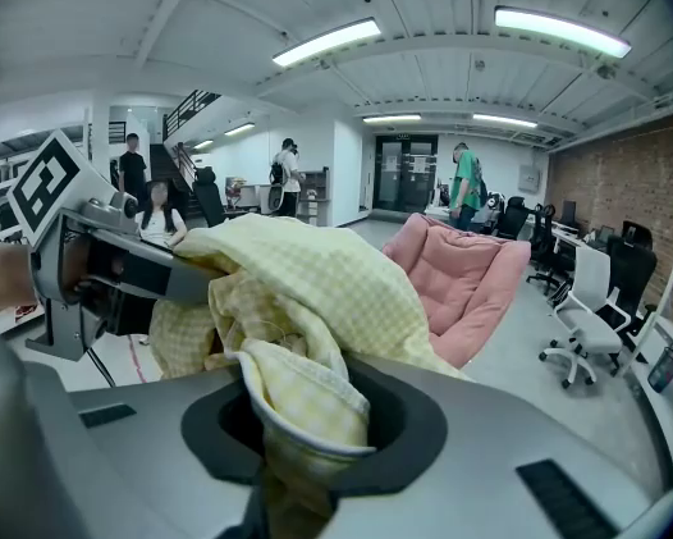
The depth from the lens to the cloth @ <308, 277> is 105 mm.
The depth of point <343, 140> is 3624 mm.
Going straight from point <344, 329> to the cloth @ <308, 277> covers 35 mm.
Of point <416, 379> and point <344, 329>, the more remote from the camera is point <344, 329>.
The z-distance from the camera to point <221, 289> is 103 mm.
